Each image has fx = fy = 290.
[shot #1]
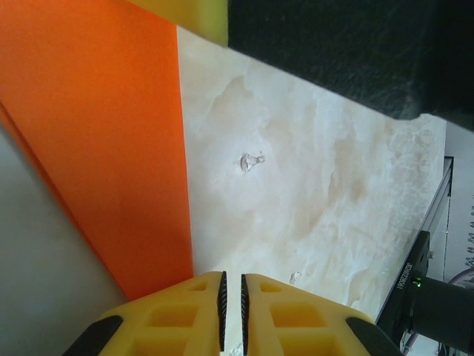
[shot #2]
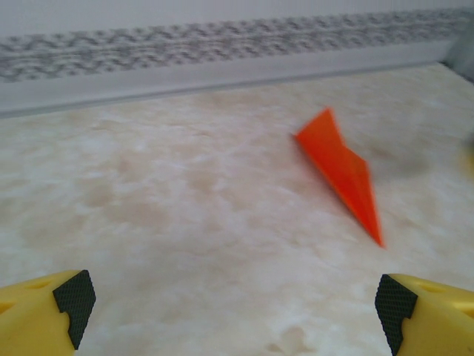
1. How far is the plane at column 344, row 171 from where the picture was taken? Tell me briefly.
About 38.3 cm from the camera.
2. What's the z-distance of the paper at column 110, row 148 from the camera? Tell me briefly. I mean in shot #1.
Around 7.2 cm.
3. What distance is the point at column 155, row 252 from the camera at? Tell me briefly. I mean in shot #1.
Estimated at 8.4 cm.
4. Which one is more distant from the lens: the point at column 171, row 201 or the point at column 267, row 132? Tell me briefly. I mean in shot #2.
That would be the point at column 267, row 132.
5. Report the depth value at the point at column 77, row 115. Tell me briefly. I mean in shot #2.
47.5 cm from the camera.
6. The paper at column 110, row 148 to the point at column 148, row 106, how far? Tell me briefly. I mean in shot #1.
Best guess: 1.5 cm.
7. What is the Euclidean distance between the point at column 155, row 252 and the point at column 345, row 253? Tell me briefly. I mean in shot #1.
Straight line: 15.2 cm.
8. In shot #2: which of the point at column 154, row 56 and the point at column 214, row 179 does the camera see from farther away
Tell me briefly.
Looks like the point at column 154, row 56.
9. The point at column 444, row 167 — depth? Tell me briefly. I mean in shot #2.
About 43.9 cm from the camera.
